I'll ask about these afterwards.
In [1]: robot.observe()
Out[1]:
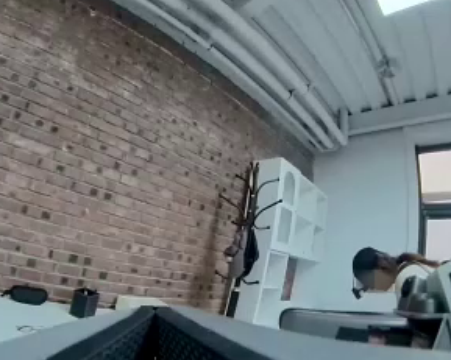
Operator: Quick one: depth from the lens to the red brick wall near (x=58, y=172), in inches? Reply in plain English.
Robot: Roughly 36.0 inches.
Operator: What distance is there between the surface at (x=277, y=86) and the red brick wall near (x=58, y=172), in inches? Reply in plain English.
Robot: I'd say 68.9 inches.
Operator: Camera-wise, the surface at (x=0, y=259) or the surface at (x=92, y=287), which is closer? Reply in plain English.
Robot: The surface at (x=0, y=259) is closest.
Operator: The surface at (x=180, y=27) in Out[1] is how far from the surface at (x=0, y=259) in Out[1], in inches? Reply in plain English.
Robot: Roughly 66.7 inches.
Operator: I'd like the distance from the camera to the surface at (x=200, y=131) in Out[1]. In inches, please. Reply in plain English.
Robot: Depth: 64.6 inches.
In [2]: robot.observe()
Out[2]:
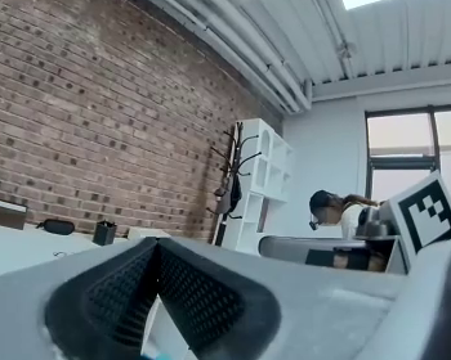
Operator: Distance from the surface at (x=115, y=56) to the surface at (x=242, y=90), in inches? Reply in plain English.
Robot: Close to 59.5 inches.
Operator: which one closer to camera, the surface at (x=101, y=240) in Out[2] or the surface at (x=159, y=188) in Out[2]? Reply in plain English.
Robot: It looks like the surface at (x=101, y=240) in Out[2] is nearer.
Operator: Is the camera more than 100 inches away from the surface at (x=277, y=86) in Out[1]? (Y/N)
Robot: N
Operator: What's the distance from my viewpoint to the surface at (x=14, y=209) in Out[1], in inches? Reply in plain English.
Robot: Estimated at 29.4 inches.
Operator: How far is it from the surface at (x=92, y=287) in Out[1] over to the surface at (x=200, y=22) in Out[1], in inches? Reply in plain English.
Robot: I'd say 67.3 inches.
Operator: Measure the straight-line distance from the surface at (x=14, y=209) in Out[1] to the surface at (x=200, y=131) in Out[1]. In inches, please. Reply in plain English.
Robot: Around 49.0 inches.
